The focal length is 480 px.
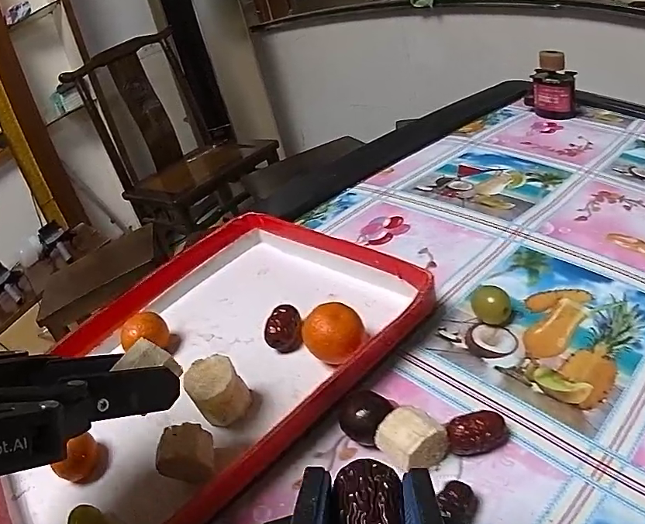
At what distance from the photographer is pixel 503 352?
0.861 ft

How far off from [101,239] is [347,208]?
5.352ft

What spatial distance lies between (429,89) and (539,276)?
1.44 meters

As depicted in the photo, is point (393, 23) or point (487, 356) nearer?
point (487, 356)

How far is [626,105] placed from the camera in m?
0.57

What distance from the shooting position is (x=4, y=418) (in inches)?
4.48

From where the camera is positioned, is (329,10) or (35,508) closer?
(35,508)

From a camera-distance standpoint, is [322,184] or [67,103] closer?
[322,184]

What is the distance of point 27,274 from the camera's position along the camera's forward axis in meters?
1.69

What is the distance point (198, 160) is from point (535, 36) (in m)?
1.21

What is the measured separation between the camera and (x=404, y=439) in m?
0.20

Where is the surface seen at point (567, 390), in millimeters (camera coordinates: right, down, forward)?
(133, 65, 227)

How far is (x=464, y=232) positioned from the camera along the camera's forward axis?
37.3 cm

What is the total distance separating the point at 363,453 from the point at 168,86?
6.184 ft

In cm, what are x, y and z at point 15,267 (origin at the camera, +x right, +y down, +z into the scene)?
(-131.8, -4.7, 174.9)

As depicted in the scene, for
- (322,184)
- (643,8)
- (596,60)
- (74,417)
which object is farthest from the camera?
(596,60)

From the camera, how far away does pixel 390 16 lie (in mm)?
1533

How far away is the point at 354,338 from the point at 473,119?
1.472ft

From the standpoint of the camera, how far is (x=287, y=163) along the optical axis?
141.8cm

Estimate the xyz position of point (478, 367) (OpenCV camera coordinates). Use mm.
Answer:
(90, 59, 258)

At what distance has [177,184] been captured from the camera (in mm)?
1545

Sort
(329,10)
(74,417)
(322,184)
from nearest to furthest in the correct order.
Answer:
(74,417) → (322,184) → (329,10)

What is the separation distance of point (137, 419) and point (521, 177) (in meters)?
0.40
